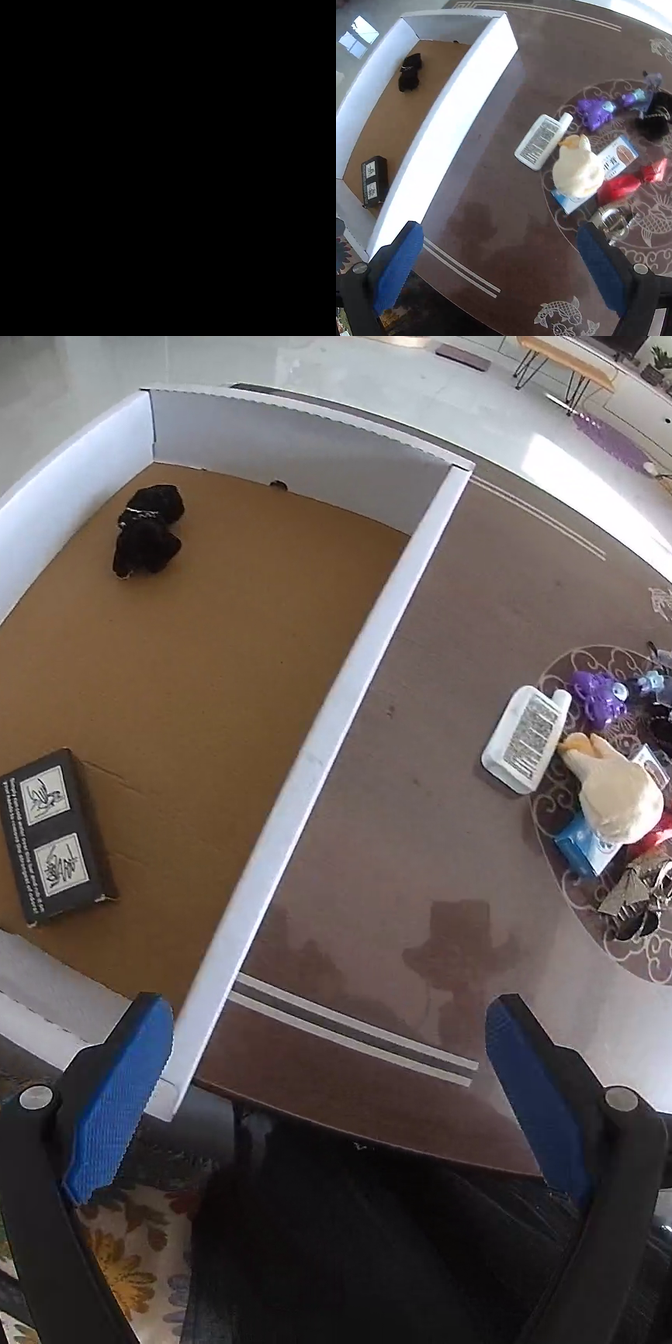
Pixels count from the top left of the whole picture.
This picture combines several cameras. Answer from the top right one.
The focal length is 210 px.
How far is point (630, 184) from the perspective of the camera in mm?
264

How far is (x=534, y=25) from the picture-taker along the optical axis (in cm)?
40.0

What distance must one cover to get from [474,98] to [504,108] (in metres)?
0.058

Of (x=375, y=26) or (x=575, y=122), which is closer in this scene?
(x=575, y=122)

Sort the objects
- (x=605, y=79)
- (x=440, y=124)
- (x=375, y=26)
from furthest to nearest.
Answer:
(x=375, y=26) > (x=605, y=79) > (x=440, y=124)

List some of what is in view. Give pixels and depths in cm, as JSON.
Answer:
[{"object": "black plush toy", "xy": [410, 76], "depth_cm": 41.9}, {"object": "white bottle", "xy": [541, 141], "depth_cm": 32.7}, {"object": "metal clip", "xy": [612, 218], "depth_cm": 24.8}, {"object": "black printed carton", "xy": [375, 181], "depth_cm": 37.9}]

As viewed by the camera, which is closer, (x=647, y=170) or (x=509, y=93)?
(x=647, y=170)

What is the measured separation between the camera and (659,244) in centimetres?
25.6

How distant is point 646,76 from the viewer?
31.1cm

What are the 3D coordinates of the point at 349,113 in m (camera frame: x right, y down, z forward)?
(-0.382, -0.133, 0.410)

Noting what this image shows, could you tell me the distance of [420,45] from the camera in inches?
18.88

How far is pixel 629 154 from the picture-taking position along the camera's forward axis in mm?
277

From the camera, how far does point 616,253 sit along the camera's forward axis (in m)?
0.081

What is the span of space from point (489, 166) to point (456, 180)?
0.211 feet

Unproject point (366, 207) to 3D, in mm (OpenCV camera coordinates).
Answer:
(-291, 84, 381)

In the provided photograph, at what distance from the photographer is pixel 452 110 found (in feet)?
1.040

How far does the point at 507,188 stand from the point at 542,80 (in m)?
0.207

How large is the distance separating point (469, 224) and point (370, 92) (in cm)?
41.6
